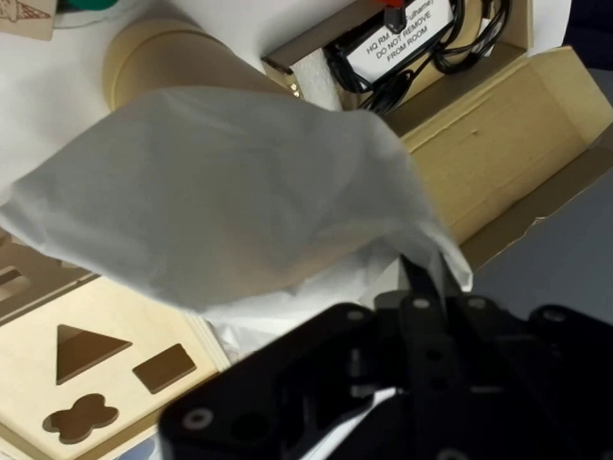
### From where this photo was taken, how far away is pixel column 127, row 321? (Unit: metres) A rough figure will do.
0.30 m

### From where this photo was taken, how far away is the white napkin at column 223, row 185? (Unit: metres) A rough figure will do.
0.18 m

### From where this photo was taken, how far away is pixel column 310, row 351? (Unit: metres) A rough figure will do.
0.10 m

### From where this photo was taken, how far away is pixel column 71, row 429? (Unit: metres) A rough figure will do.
0.32 m

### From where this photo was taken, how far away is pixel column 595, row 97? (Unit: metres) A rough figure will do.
0.45 m

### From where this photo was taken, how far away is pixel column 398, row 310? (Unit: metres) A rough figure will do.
0.13 m

